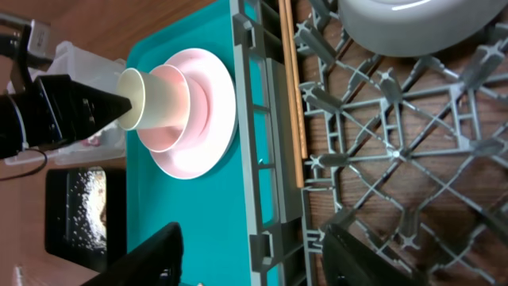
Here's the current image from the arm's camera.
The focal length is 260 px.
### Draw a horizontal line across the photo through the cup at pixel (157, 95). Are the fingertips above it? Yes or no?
no

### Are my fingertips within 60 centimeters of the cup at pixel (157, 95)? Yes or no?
yes

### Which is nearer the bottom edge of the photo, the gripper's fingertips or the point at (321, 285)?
the point at (321, 285)

